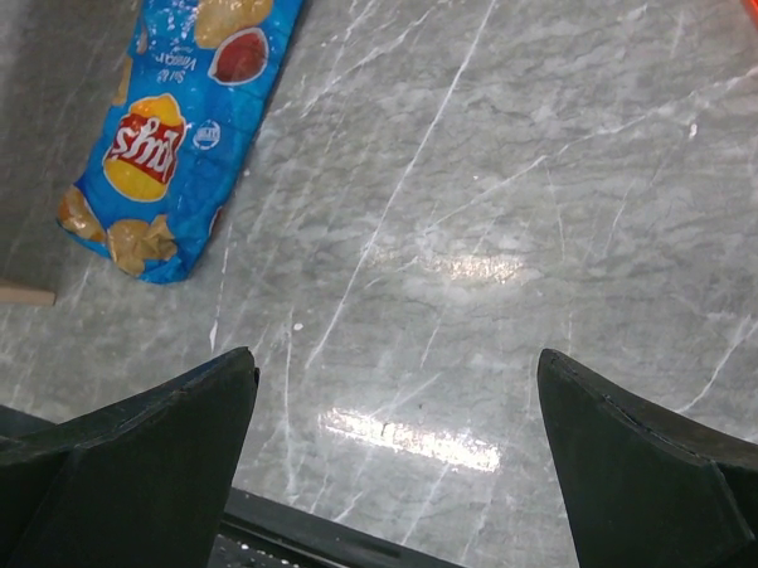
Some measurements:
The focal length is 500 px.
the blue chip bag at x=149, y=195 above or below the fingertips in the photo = above
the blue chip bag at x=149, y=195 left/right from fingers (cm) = left 22.8
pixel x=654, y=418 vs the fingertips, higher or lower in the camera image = lower
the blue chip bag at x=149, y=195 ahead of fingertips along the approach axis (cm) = 26.2
